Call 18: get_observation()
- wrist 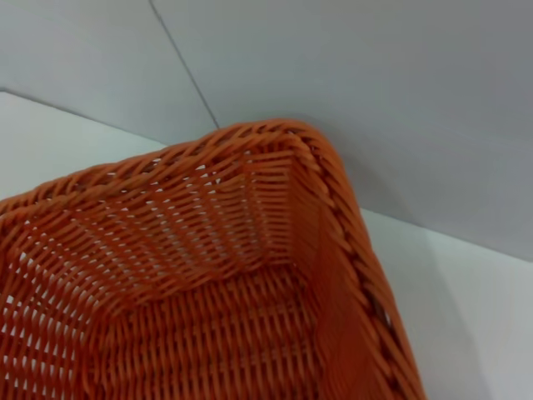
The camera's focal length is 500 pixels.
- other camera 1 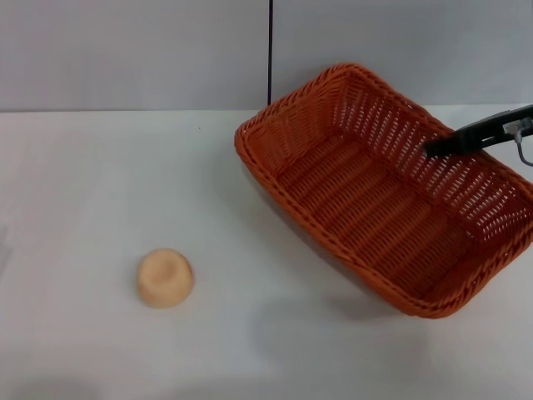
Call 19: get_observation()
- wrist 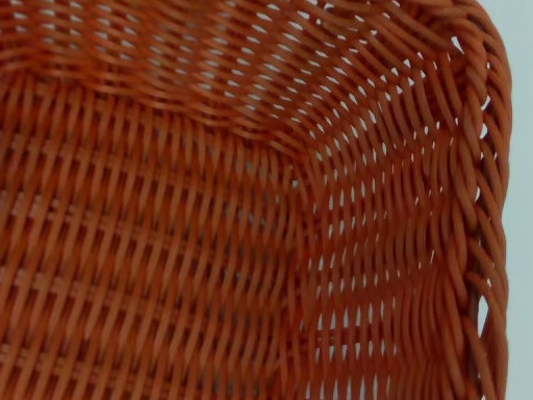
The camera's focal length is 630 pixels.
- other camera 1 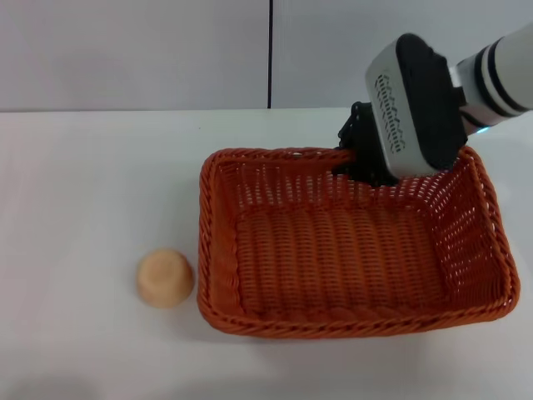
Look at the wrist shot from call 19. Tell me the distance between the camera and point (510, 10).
About 14.9 in

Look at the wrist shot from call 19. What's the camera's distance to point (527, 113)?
About 14.2 in

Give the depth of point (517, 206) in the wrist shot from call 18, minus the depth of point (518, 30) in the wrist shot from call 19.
-4.9 in

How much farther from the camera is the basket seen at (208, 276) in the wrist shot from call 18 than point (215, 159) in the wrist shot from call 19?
1.9 in

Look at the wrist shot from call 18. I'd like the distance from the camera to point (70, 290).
About 12.7 in

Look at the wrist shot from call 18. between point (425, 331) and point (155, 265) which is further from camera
Point (155, 265)

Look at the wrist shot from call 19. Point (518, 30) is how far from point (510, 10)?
About 0.5 in

